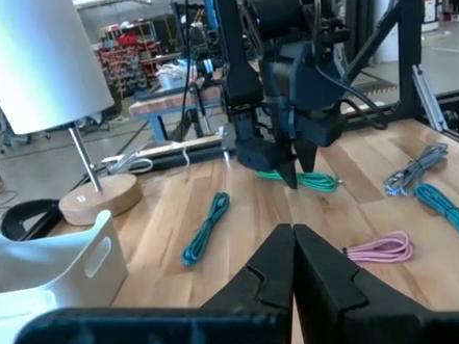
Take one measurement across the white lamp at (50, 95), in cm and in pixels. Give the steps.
Real size: about 15.5 cm
Opposite edges: (8, 119), (100, 69)
Size in pixels = sqrt((100 - 8)^2 + (119 - 69)^2) = 105 px
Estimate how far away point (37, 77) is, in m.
0.476
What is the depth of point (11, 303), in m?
0.296
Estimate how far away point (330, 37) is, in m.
0.390
